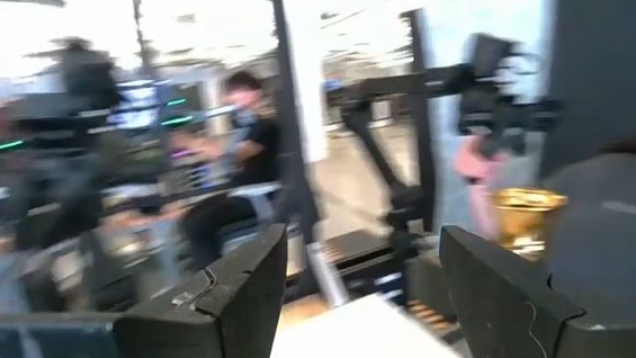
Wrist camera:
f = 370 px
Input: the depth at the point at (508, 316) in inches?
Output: Along the camera's viewing axis, the point at (508, 316) is 2.8 inches out.
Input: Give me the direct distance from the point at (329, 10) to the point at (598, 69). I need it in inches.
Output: The Euclidean distance from the point at (329, 10) to the point at (598, 69) measures 127.7 inches.
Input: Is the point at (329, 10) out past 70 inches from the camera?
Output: yes
